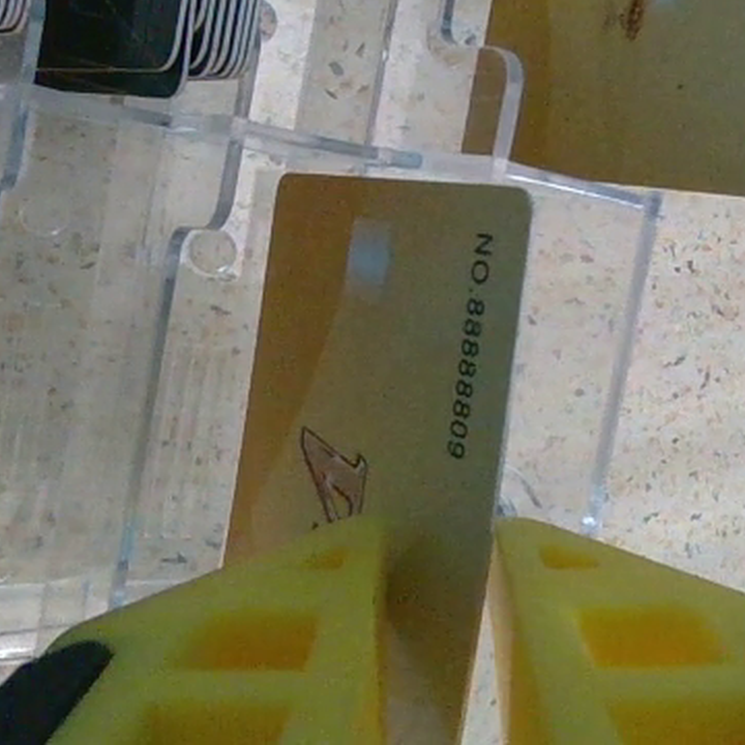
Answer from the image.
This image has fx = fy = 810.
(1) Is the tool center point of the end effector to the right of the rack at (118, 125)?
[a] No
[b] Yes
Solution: [b]
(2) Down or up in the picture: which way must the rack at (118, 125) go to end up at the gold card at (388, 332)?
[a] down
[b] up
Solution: [a]
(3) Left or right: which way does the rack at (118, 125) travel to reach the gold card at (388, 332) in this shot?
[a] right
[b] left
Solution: [a]
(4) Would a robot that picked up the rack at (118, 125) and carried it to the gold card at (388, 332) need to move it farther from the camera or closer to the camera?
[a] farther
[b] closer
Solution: [b]
